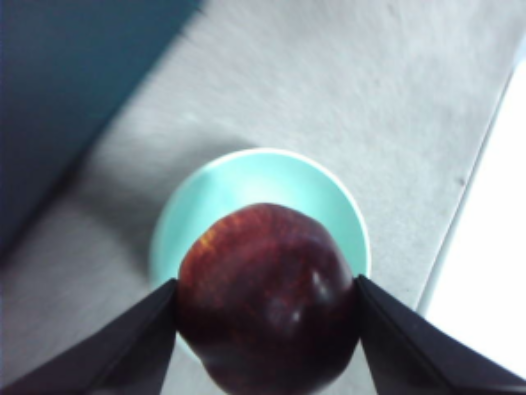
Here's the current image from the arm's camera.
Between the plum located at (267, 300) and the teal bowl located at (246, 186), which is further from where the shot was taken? teal bowl
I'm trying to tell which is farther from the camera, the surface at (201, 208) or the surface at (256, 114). surface at (256, 114)
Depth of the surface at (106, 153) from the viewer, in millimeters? 250
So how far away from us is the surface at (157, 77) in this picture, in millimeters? 269
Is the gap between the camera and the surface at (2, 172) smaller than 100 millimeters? No
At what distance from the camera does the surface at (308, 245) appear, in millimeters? 107
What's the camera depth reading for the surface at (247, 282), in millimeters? 100
